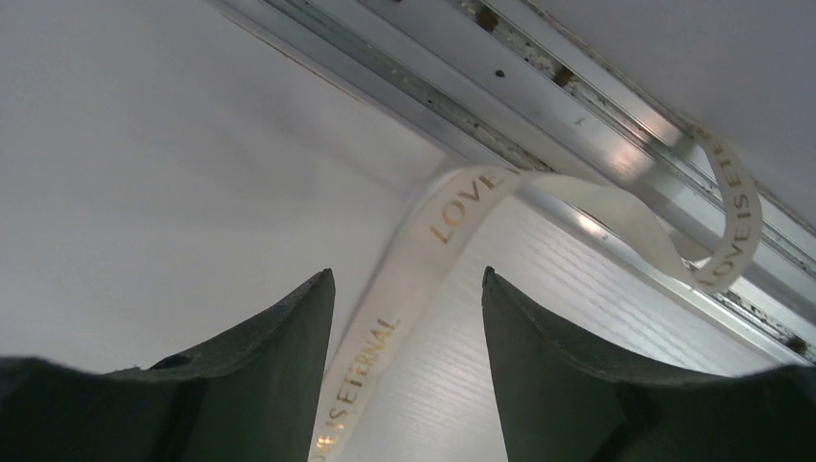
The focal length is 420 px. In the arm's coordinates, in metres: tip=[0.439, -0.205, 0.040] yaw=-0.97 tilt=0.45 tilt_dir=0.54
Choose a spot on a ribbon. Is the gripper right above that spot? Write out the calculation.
Ribbon: pixel (463, 206)
Where the gripper would land: (405, 234)
Error right in the picture ≈ 0.025 m
Error up in the picture ≈ 0.013 m
Picture right, in the arm's axes = (cos(yaw), sin(yaw)) = (cos(-0.97), sin(-0.97)) = (0.565, -0.825)
Picture up, in the arm's axes = (-sin(yaw), cos(yaw)) = (0.825, 0.565)
Move = error right × picture right + error up × picture up = 0.025 × (0.565, -0.825) + 0.013 × (0.825, 0.565) = (0.025, -0.013) m
New position = tip + move = (0.439, -0.205) + (0.025, -0.013) = (0.464, -0.218) m
Distance to move = √(0.025² + (-0.013)²) = 0.028 m
Lined up (within 0.02 m)? 0.028 ≥ 0.02, so no
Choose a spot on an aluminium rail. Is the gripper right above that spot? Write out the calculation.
Aluminium rail: pixel (577, 107)
Where the gripper would land: (405, 234)
Error right in the picture ≈ 0.069 m
Error up in the picture ≈ 0.053 m
Picture right, in the arm's axes = (cos(yaw), sin(yaw)) = (cos(-0.97), sin(-0.97)) = (0.565, -0.825)
Picture up, in the arm's axes = (-sin(yaw), cos(yaw)) = (0.825, 0.565)
Move = error right × picture right + error up × picture up = 0.069 × (0.565, -0.825) + 0.053 × (0.825, 0.565) = (0.083, -0.027) m
New position = tip + move = (0.439, -0.205) + (0.083, -0.027) = (0.522, -0.232) m
Distance to move = √(0.083² + (-0.027)²) = 0.087 m
Lined up (within 0.02 m)? 0.087 ≥ 0.02, so no
